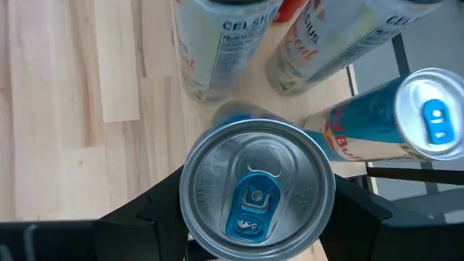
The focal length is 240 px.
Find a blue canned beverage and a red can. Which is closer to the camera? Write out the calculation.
Blue canned beverage: pixel (399, 122), depth ≈ 12.3 cm
Red can: pixel (287, 11), depth ≈ 24.4 cm
Comparison: 12.3 < 24.4
Closer to the camera: blue canned beverage
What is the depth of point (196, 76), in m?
0.175
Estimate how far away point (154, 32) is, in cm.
29.3
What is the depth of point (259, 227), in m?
0.077
